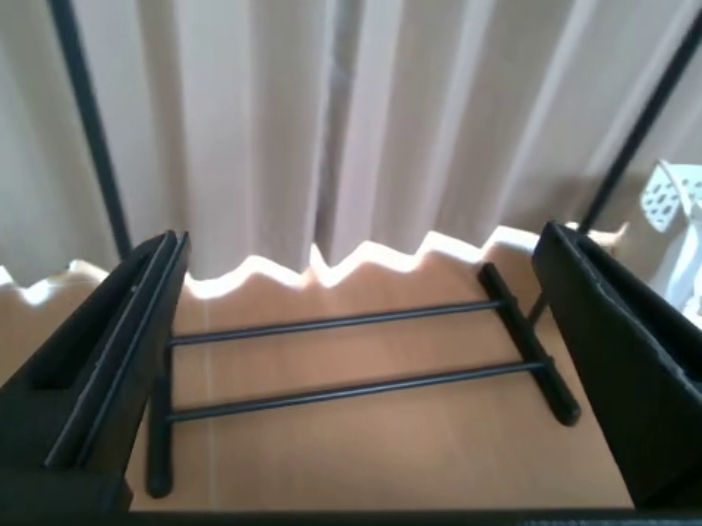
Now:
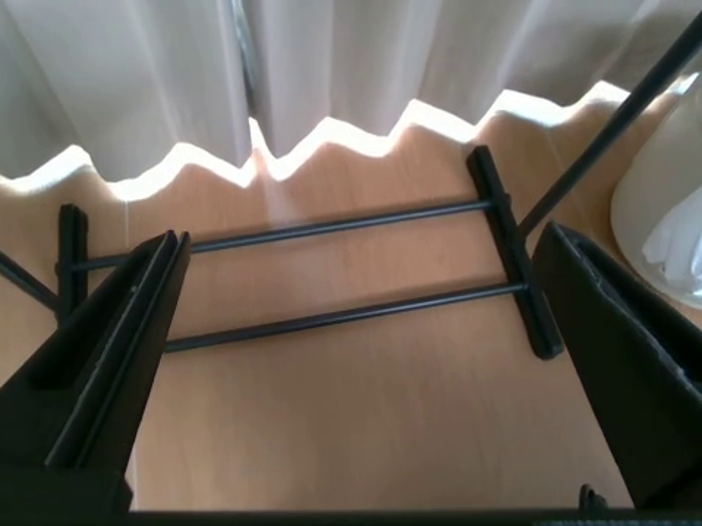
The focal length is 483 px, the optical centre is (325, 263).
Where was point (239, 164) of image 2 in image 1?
[300, 271]
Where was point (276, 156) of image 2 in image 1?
[329, 265]
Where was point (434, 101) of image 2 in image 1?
[448, 232]
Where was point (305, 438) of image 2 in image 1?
[366, 488]
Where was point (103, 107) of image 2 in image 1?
[211, 217]
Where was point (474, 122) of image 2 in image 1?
[479, 246]
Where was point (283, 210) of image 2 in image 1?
[333, 308]
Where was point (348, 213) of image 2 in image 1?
[386, 311]
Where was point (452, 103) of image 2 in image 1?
[461, 231]
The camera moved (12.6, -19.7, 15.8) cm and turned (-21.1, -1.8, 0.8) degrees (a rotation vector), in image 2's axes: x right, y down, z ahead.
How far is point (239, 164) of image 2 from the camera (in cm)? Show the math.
In image 1: (300, 271)
Lens distortion: small
Corrected for the turn = (300, 271) rotated by (21.1, 1.8, -0.8) degrees = (313, 86)
Disparity in y = 86 − 164 = -78 px
Pixels from centre = 86 − 263 = -177 px
Depth = (focal length × move down − pixels from centre × move ahead) ÷ disparity = (483 × (-19.7) − (-177) × 15.8) ÷ (-78) = (-9515.1 − (-2796.6)) ÷ (-78) = -6718.5 ÷ (-78) = 86.1 cm
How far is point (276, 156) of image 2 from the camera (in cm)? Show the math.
In image 1: (329, 265)
Lens distortion: small
Corrected for the turn = (329, 265) rotated by (21.1, 1.8, -0.8) degrees = (344, 79)
Disparity in y = 79 − 156 = -77 px
Pixels from centre = 79 − 263 = -184 px
Depth = (focal length × move down − pixels from centre × move ahead) ÷ disparity = (483 × (-19.7) − (-184) × 15.8) ÷ (-77) = (-9515.1 − (-2907.2)) ÷ (-77) = -6607.9 ÷ (-77) = 85.8 cm
